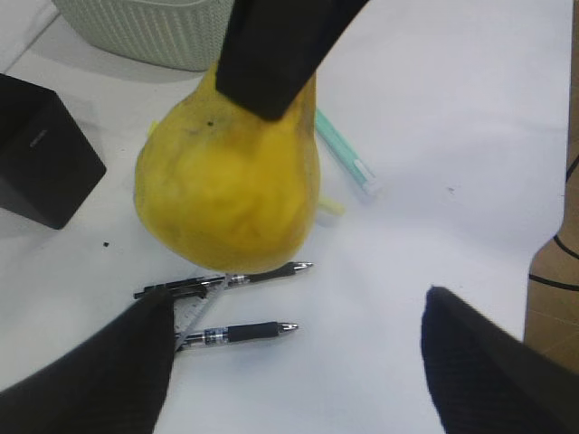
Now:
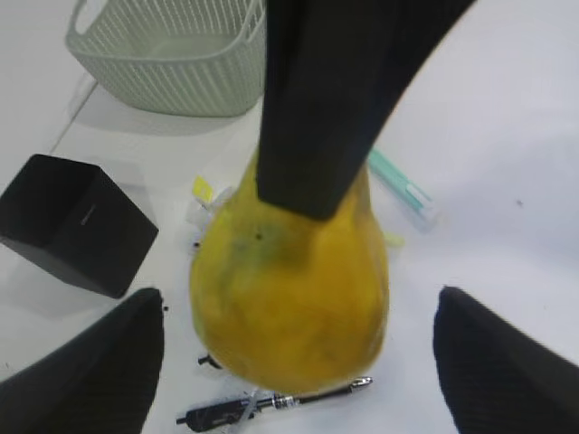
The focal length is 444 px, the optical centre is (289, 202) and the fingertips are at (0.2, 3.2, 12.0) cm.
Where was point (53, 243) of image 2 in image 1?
[1, 160]
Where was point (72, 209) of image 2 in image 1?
[23, 129]
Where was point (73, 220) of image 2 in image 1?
[22, 140]
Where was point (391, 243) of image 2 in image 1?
[332, 210]
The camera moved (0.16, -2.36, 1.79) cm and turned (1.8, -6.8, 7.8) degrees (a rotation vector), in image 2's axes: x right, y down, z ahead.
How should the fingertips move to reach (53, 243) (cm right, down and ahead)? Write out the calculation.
Match in image 1: (1, 160)
Lens distortion: small
Corrected for the turn = (1, 160) rotated by (-1.8, 6.8, -7.8) degrees = (69, 210)
Parallax in y = 210 - 243 = -33 px
Pixels from centre = 210 - 202 = 8 px
Depth = (focal length * move down - pixels from centre * move ahead) / parallax = (444 * (-2.36) - 8 * 1.79) / (-33) = (-1047.84 - 14.32) / (-33) = -1062.16 / (-33) = 32.2 cm
Right of the camera ~ -17.0 cm
Down from the camera ~ 3.0 cm
From the fingertips = (right, down, depth) - fingertips = (-17.0, 3.0, 32.2) - (0.2, 3.2, 12.0) = (-17.2, -0.2, 20.2) cm
Between the fingers? no
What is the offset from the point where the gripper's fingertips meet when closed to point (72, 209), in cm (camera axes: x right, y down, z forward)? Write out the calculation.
Match in image 1: (23, 129)
Lens distortion: small
Corrected for the turn = (23, 129) rotated by (-1.8, 6.8, -7.8) degrees = (85, 178)
Parallax in y = 178 - 209 = -31 px
Pixels from centre = 178 - 202 = -24 px
Depth = (focal length * move down - pixels from centre * move ahead) / parallax = (444 * (-2.36) - (-24) * 1.79) / (-31) = (-1047.84 - (-42.96)) / (-31) = -1004.88 / (-31) = 32.4 cm
Right of the camera = (x - centre x) * depth / focal length = (72 - 289) * 32.4 / 444 = -15.8 cm
Down from the camera = (y - centre y) * depth / focal length = (209 - 202) * 32.4 / 444 = 0.5 cm
From the fingertips = (right, down, depth) - fingertips = (-15.8, 0.5, 32.4) - (0.2, 3.2, 12.0) = (-16.0, -2.7, 20.4) cm
Between the fingers? no
